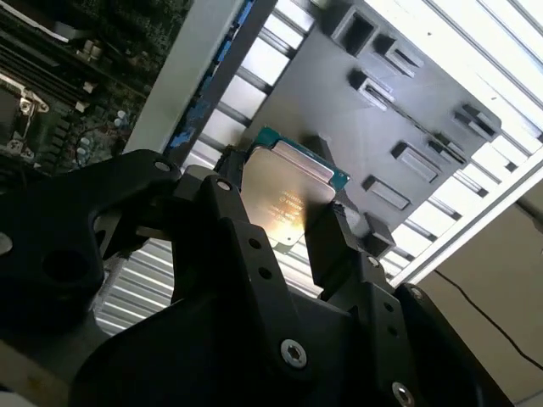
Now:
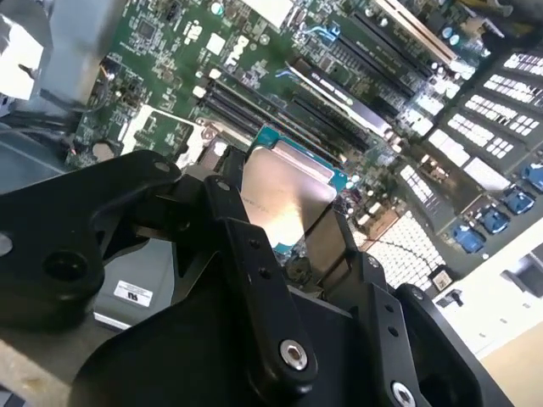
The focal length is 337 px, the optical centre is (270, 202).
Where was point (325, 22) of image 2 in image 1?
out of view
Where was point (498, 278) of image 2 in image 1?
hidden
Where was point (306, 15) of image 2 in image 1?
out of view
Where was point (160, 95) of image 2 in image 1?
out of view
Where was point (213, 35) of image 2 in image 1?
out of view
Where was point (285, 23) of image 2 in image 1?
out of view
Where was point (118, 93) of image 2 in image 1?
out of view
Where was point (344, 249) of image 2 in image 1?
on the gripper
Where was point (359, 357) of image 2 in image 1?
on the gripper
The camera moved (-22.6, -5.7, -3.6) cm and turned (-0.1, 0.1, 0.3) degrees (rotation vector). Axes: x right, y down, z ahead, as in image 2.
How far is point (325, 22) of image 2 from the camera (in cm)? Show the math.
Same point in image 1: out of view, so can't triangulate
Depth: about 27.7 cm
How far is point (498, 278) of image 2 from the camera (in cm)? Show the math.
Same point in image 1: hidden, so can't triangulate
Depth: about 46.6 cm
